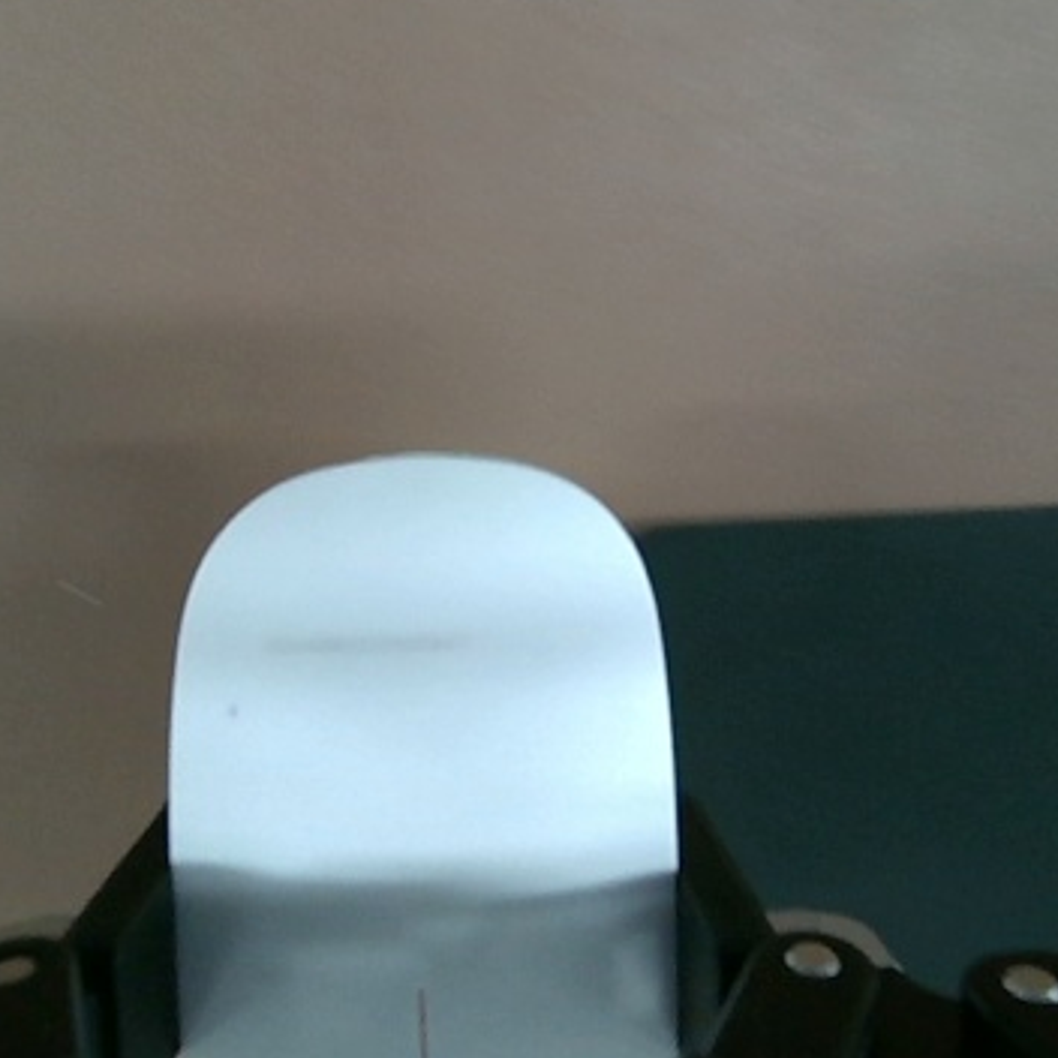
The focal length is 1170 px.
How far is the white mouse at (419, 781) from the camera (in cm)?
13.2
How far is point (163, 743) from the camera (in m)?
0.26
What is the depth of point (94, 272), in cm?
24.0
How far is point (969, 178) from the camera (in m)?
0.25
